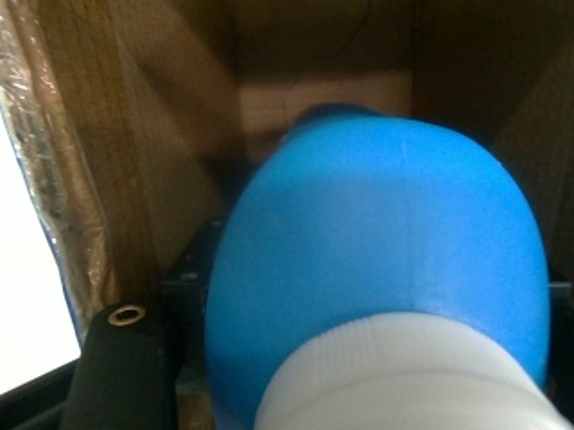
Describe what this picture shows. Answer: A close-up looks down on a blue bottle with a white cap inside a brown cardboard box, with black gripper parts around it.
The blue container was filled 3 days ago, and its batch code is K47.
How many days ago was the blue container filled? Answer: It was filled 3 days ago.
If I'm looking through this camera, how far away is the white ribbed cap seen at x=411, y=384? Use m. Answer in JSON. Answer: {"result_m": 0.05}
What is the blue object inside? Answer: A brown cardboard box.
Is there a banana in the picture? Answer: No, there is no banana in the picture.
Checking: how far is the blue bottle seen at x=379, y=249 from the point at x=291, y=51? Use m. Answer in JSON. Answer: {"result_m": 0.17}
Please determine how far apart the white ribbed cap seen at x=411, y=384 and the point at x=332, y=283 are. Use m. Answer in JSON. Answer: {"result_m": 0.02}
